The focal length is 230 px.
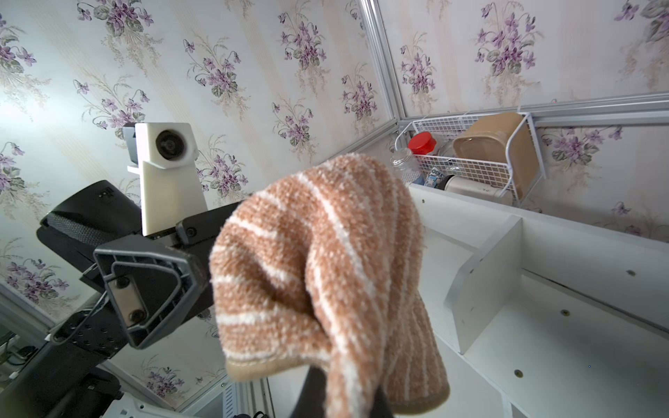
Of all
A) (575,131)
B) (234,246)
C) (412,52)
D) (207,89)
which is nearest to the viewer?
(234,246)

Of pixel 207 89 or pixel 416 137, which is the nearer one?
pixel 207 89

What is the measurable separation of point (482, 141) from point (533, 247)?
23.9cm

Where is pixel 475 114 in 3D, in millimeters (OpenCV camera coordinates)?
(325, -203, 547)

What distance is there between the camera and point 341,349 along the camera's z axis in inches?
2.64

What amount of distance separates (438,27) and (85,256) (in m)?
0.714

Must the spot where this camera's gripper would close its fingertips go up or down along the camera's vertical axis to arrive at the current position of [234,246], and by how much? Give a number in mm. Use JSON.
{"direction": "up", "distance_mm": 37}

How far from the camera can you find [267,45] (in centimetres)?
57.9

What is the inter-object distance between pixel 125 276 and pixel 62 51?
0.577 m

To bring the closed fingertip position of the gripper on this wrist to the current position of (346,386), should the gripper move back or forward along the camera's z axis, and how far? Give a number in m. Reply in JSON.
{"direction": "back", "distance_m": 0.035}

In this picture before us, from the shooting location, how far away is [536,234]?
0.288 metres

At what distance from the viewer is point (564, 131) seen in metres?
0.453

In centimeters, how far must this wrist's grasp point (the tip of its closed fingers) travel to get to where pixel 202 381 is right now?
84.9

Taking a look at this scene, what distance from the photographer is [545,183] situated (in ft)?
1.724

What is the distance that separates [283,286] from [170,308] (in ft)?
0.298

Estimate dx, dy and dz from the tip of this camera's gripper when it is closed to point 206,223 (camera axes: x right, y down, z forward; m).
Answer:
(-0.105, -0.039, 0.093)

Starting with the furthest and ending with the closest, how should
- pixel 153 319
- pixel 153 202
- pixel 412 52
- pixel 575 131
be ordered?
pixel 412 52 > pixel 575 131 > pixel 153 202 > pixel 153 319

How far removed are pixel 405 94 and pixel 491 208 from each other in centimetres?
52.1

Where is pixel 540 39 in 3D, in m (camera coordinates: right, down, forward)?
(0.360, -0.278, 0.412)

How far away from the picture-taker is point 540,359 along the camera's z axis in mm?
260

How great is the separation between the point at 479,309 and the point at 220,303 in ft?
1.021

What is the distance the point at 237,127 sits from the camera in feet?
1.943

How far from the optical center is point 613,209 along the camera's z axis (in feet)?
1.458

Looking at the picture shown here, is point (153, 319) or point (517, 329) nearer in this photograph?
point (153, 319)

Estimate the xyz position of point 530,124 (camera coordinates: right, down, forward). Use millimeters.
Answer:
(363, -145, 437)

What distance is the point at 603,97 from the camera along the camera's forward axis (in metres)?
0.388

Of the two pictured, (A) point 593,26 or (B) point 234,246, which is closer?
(B) point 234,246
